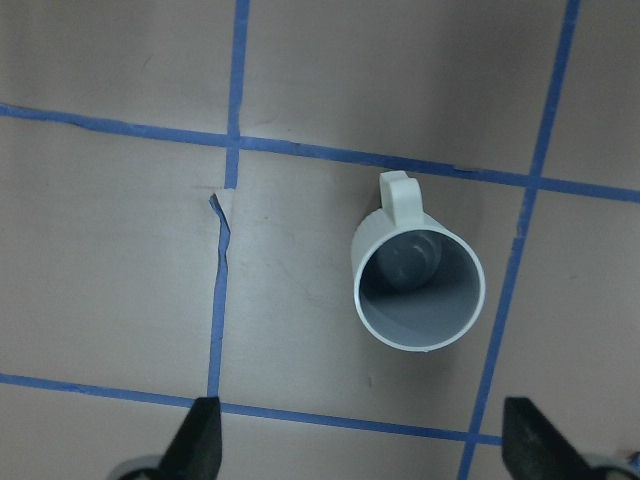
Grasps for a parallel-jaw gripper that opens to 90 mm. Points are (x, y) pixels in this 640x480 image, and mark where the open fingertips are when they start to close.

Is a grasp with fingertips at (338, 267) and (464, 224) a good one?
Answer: Yes

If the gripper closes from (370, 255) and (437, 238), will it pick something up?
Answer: No

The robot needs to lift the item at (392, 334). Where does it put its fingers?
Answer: [[342, 309], [377, 282]]

